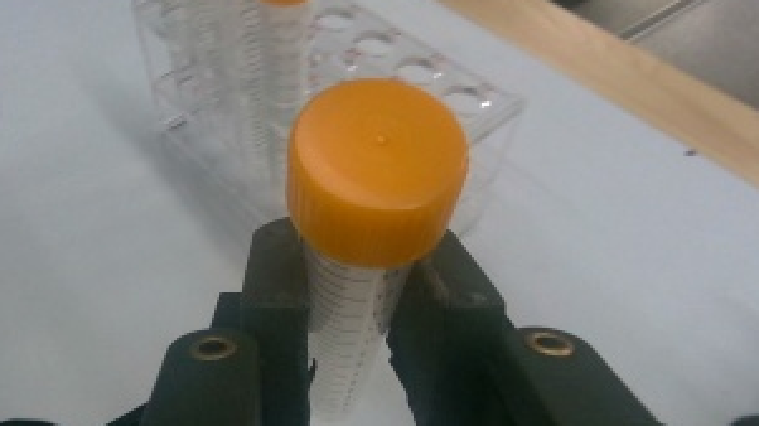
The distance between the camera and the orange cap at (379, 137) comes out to 2.3 in.
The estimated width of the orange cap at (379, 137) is 0.7 in.
